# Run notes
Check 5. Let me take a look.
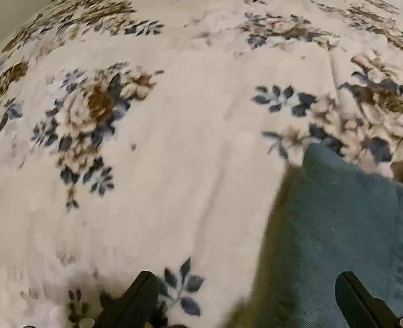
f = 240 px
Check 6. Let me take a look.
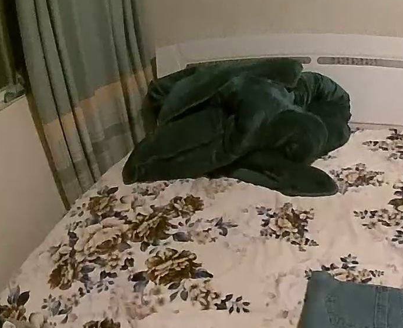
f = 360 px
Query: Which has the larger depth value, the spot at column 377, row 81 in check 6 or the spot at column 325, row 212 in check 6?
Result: The spot at column 377, row 81 in check 6.
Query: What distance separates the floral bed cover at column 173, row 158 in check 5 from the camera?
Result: 25.0 cm.
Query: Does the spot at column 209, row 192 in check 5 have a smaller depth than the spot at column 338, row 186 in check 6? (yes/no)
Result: Yes.
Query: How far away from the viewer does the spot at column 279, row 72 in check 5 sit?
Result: 32.0 cm.
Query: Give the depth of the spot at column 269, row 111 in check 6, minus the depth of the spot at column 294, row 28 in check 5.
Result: 118.2 cm.
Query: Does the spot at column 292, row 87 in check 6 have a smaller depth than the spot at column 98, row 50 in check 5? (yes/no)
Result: No.
